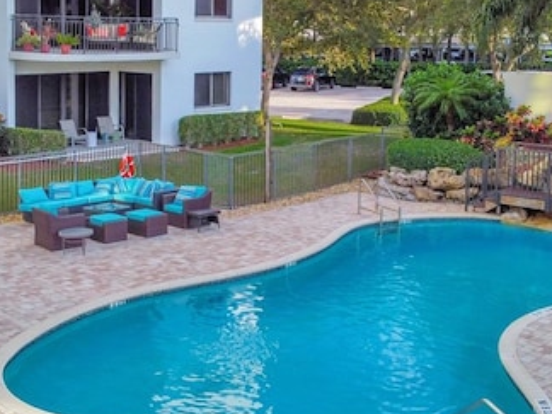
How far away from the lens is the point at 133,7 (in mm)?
33372

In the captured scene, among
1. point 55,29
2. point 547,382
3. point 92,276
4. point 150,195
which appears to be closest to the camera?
point 547,382

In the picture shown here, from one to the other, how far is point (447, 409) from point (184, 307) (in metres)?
5.49

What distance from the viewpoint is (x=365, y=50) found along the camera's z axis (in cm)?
4164

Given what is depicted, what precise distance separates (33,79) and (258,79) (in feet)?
26.5

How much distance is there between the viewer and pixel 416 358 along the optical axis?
15376 mm

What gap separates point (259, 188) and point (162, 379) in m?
11.6

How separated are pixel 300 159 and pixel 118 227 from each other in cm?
684

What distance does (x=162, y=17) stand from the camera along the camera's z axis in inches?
1280

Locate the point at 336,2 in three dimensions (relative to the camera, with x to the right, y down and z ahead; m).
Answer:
(2.23, -7.56, 39.90)

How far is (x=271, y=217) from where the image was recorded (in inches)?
949

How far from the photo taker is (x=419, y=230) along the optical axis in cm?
2415

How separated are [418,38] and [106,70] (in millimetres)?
18288

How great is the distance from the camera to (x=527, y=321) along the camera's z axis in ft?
53.6

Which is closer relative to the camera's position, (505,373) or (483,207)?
(505,373)

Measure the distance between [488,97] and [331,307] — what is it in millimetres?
12685

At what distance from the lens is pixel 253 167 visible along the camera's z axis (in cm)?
2537

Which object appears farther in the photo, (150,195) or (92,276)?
(150,195)

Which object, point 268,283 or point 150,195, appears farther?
point 150,195

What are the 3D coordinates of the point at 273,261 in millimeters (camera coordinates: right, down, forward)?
(-50, 1012, 19984)

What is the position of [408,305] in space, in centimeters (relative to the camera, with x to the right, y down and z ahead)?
(222, 167, 1820)

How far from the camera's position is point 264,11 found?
40186 mm

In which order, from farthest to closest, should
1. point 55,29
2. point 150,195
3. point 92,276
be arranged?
point 55,29 → point 150,195 → point 92,276
